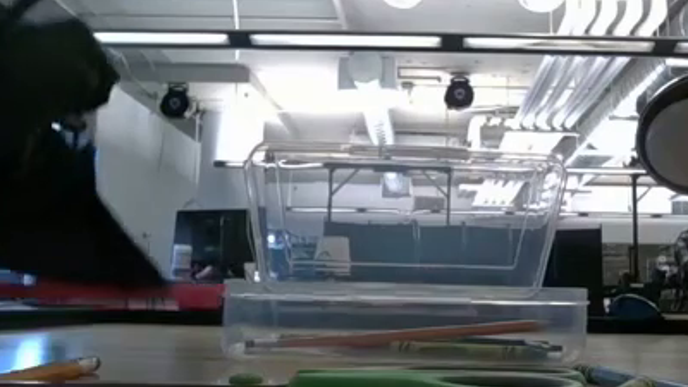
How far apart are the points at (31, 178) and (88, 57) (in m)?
0.074
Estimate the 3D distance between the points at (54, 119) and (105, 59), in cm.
10.0
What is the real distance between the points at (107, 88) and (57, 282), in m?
0.103
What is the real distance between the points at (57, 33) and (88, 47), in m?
0.013
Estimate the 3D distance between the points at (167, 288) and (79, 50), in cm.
11.8
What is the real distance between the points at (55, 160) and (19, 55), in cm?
5.6
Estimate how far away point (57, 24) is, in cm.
26.0
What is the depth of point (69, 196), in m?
0.248
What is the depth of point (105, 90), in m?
0.294
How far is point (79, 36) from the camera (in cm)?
26.5
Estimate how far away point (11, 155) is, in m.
0.179
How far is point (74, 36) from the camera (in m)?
0.263
